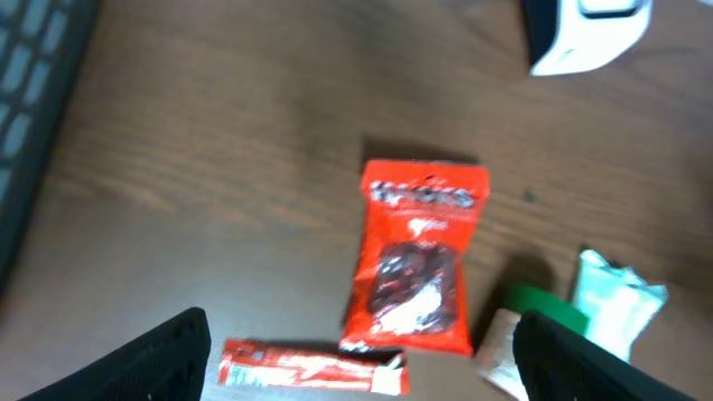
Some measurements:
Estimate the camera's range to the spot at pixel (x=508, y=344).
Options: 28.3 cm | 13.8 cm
28.3 cm
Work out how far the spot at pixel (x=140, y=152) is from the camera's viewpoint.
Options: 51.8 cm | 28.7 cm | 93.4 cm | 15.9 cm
28.7 cm
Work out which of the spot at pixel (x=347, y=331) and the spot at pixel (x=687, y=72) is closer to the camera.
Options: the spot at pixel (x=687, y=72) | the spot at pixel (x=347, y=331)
the spot at pixel (x=347, y=331)
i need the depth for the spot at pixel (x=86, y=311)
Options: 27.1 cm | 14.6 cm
27.1 cm
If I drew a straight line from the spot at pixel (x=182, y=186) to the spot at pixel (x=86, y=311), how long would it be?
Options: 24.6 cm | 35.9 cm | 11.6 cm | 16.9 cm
11.6 cm
